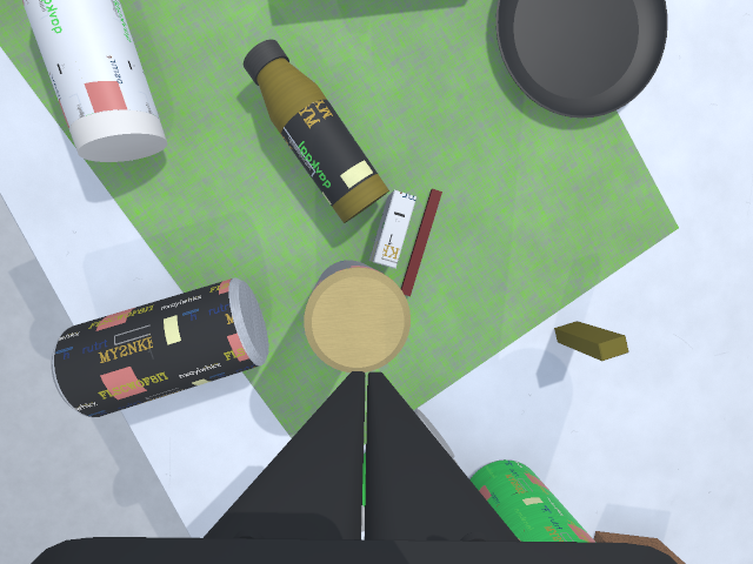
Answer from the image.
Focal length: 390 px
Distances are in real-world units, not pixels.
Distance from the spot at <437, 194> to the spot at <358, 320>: 7 in
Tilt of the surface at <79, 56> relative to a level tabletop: 7°
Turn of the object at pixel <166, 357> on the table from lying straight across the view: 17°
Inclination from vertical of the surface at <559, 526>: 0°
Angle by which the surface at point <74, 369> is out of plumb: 78°
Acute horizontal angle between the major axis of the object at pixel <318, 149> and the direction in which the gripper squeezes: 53°
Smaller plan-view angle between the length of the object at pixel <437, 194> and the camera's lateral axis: 73°
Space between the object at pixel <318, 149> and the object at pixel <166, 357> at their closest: 3 in
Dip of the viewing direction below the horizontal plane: 82°
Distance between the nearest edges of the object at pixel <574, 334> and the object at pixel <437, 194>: 5 in
